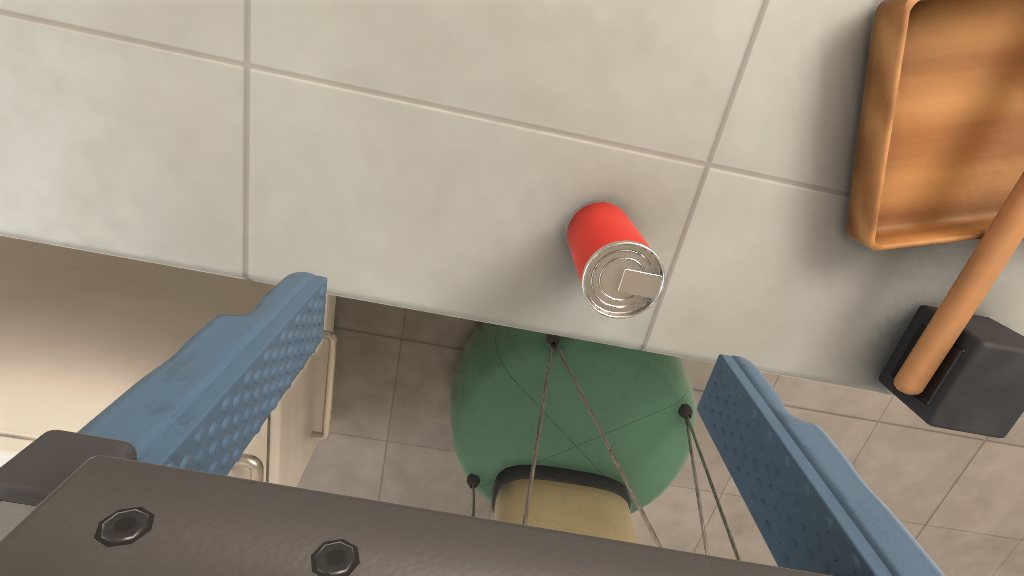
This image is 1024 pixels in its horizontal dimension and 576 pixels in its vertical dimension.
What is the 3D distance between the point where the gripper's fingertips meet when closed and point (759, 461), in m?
0.066

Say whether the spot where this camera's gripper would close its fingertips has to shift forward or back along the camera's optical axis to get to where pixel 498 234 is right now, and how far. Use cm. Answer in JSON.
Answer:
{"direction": "forward", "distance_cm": 22.0}

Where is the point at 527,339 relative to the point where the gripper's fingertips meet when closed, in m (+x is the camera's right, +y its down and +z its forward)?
(0.027, 0.082, 0.864)

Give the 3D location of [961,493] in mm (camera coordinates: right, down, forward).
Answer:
(1215, 555, 1436)

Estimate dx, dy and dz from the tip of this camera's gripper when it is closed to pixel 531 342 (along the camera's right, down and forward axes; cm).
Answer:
(3.4, 8.7, 85.7)

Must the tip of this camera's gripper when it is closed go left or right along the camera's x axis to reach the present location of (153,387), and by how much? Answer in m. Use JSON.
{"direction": "left", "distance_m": 0.063}

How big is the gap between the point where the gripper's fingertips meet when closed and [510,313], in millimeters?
246

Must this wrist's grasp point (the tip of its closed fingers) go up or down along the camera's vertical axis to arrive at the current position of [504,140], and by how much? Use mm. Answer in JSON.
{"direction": "up", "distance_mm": 113}

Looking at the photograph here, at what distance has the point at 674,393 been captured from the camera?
3.396ft

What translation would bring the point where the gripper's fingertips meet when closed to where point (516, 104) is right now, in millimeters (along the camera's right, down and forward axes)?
(0, -133, 186)

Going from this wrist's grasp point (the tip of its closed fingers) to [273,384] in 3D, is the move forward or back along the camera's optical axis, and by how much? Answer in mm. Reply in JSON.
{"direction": "back", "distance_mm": 35}

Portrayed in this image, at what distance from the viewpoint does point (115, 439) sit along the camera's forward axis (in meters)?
0.074

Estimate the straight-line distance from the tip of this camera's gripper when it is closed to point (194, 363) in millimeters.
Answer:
82

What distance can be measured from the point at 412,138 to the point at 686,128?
0.584 ft

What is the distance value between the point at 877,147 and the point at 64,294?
2.992ft

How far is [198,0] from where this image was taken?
312mm

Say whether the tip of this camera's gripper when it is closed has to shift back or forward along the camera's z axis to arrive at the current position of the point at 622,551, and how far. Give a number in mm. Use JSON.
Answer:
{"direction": "back", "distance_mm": 89}

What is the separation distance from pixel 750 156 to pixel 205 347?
1.133ft

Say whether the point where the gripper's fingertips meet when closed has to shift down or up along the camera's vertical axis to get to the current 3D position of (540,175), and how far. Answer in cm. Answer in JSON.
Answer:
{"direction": "up", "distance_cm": 9.2}

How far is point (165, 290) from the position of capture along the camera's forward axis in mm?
770
